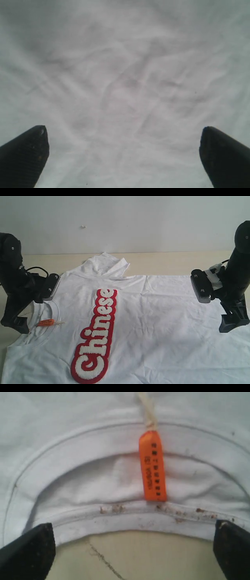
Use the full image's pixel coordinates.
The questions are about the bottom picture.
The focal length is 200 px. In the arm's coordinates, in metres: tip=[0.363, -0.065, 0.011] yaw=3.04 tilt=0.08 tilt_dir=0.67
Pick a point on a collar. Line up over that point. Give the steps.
Collar: at (124, 512)
Going straight down, the gripper lands at: (135, 513)
Error right in the picture ≈ -0.008 m
Error up in the picture ≈ 0.001 m
Picture right, in the arm's axes = (cos(yaw), sin(yaw)) = (cos(3.04), sin(3.04)) = (-0.995, 0.101)
Picture up, in the arm's axes = (-sin(yaw), cos(yaw)) = (-0.101, -0.995)
Move = error right * picture right + error up * picture up = -0.008 * (-0.995, 0.101) + 0.001 * (-0.101, -0.995) = (0.008, -0.002) m
Target = tip + move = (0.363, -0.065) + (0.008, -0.002) = (0.371, -0.067) m
Distance to move = sqrt(0.008^2 + (-0.002)^2) = 0.008 m
Lined up before moving (within 0.02 m)? 0.008 < 0.02, so yes
